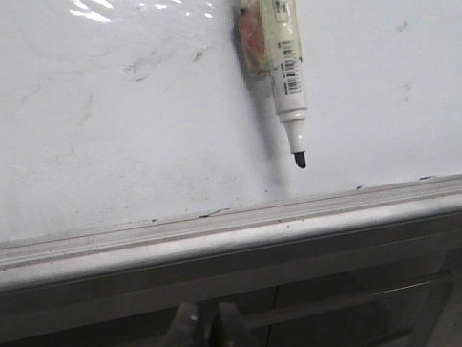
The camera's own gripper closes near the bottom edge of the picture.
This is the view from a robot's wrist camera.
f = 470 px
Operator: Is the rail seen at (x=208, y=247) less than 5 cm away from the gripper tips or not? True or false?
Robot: false
